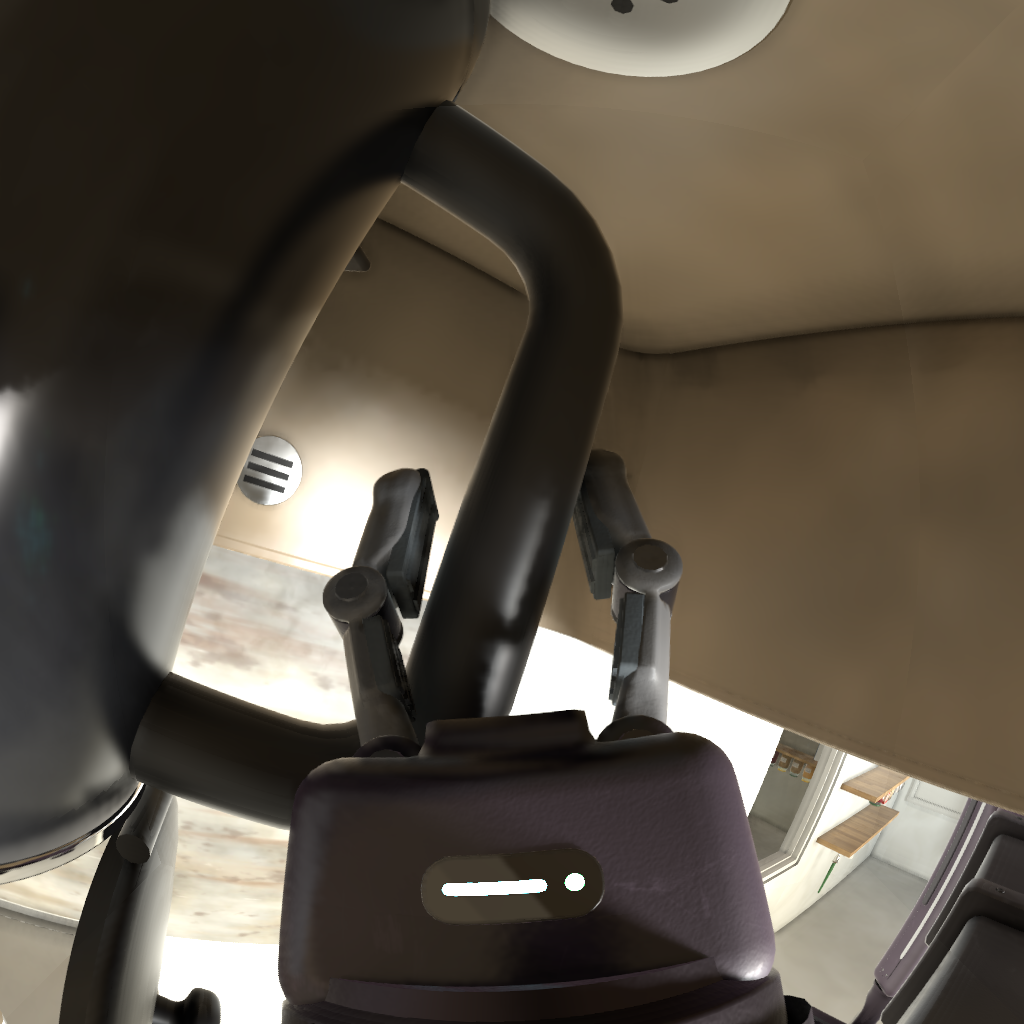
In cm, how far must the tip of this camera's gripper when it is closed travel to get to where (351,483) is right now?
13.9

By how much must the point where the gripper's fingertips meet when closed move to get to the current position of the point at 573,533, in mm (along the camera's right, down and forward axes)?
(39, 13, 179)

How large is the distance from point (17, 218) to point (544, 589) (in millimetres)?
102

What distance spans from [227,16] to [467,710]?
116 mm

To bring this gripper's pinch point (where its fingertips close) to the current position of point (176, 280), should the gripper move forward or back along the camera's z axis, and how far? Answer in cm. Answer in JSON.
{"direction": "back", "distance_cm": 7.0}

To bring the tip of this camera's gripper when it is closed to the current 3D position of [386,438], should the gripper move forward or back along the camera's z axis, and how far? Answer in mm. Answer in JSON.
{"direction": "forward", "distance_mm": 125}

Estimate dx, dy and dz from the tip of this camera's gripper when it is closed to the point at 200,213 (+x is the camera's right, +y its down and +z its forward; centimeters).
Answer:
(-3.5, -3.6, -7.2)

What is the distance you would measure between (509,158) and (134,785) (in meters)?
0.153

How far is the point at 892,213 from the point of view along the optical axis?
11.9 centimetres

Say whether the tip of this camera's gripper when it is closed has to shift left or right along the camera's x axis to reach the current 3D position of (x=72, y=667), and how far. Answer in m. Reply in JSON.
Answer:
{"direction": "left", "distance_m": 0.056}

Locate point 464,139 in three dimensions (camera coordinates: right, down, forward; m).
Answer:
(-0.010, -0.081, 0.093)

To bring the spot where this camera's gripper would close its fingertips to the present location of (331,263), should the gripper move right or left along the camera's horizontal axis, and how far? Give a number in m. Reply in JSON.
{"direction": "left", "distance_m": 0.031}

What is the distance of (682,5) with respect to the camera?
0.262 feet

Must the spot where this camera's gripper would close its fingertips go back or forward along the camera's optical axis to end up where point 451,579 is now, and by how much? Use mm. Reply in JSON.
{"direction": "back", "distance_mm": 22}

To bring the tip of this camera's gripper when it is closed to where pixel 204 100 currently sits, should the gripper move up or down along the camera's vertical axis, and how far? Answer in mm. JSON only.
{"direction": "up", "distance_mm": 49}

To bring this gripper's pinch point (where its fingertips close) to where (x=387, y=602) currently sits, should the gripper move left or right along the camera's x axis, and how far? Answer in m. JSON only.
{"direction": "left", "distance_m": 0.021}

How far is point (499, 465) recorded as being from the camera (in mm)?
100

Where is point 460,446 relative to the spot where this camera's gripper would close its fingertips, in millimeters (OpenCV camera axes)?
(-24, -33, 146)

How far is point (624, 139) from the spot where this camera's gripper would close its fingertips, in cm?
13.1

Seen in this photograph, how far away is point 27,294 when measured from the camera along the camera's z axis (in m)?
0.033
